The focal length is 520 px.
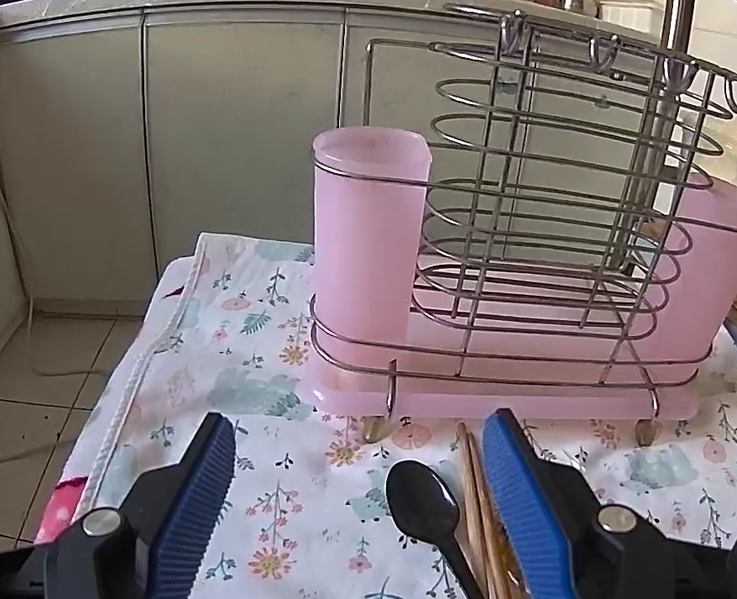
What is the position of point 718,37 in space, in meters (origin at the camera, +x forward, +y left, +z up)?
(0.800, -0.742, 0.546)

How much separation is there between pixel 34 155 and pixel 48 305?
1.251ft

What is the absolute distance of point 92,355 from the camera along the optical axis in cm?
103.1

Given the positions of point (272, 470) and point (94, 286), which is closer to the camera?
point (272, 470)

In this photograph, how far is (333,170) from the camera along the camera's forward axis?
233 millimetres

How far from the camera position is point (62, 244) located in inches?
40.23

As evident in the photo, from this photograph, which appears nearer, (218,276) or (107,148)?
(218,276)

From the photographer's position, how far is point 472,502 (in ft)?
0.841

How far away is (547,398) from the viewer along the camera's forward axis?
294 mm

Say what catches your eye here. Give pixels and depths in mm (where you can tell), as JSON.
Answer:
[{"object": "black spoon", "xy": [425, 505], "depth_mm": 247}, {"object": "pink-and-wire utensil rack", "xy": [534, 291]}, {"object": "floral bench", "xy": [282, 559], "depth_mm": 229}]

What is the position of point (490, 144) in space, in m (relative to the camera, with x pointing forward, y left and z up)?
(1.012, -0.252, 0.316)

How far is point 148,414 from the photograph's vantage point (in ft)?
0.942

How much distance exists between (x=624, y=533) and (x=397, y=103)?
0.976 meters

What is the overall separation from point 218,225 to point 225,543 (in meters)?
0.892

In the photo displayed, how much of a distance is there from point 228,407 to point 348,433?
0.076 m

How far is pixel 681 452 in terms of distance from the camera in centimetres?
29.8

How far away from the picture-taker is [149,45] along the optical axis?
32.77 inches

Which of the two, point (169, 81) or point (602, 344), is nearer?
point (602, 344)
